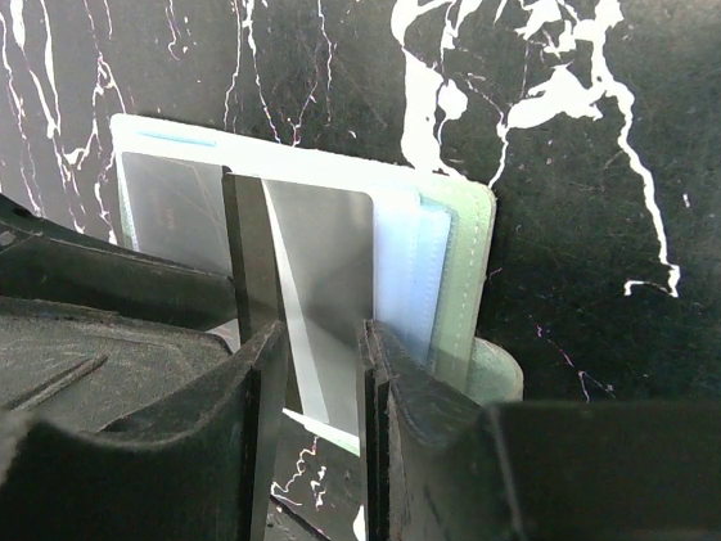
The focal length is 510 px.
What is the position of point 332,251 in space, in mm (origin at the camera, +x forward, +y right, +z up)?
(148, -8, 6)

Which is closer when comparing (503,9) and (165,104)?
(503,9)

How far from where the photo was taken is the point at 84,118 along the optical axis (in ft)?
0.732

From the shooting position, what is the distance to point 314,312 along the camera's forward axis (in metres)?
0.161

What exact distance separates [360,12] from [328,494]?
0.175 meters

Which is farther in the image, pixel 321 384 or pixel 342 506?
pixel 342 506

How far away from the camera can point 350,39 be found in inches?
5.13

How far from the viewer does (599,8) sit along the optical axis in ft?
0.316

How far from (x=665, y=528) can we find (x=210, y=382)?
0.078m

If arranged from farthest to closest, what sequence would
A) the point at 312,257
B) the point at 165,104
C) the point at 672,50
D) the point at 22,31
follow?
the point at 22,31
the point at 165,104
the point at 312,257
the point at 672,50

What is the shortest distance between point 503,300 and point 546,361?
0.019 m

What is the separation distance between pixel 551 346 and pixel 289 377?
3.56 inches

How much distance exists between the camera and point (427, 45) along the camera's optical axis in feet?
0.390

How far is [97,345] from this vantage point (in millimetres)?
131

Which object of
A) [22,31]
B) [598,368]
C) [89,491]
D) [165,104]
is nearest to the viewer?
[89,491]

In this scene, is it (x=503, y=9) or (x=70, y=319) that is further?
(x=70, y=319)

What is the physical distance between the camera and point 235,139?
0.165 meters

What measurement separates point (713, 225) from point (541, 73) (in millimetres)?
45

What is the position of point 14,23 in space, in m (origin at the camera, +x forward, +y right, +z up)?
(0.233, -0.163, 0.117)

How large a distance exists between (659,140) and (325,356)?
109 millimetres

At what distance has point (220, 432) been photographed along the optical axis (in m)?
0.069

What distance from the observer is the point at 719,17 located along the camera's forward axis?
87mm

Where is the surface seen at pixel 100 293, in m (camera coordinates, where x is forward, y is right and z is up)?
(0.172, -0.090, -0.008)
